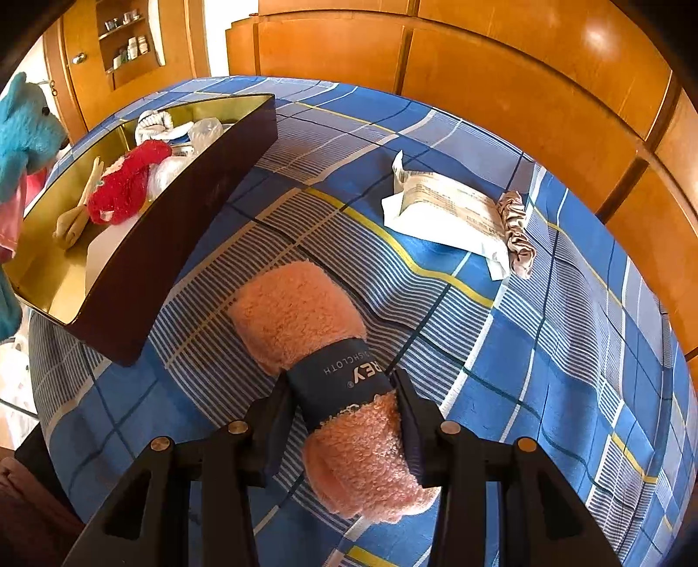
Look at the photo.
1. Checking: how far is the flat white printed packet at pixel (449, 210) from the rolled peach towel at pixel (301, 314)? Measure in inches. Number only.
4.6
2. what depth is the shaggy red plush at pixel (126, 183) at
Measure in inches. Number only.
4.9
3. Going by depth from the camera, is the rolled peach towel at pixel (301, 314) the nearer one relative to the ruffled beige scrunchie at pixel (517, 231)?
yes
